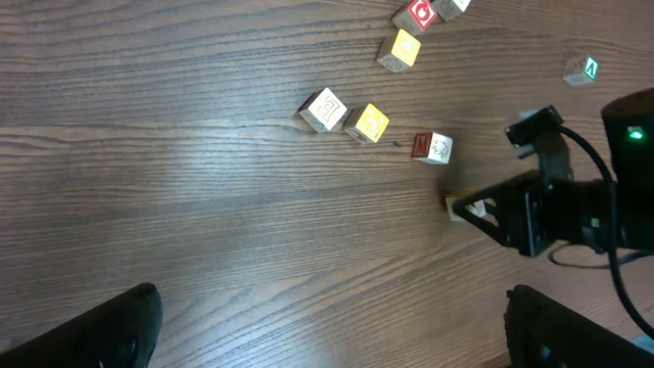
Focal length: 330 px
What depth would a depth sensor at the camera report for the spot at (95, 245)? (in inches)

11 in

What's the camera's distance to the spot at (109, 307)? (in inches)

3 in

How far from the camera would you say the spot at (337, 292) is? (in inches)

15 in

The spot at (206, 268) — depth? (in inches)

12 in

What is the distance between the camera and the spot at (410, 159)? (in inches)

16 in

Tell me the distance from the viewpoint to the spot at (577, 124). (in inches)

21 in

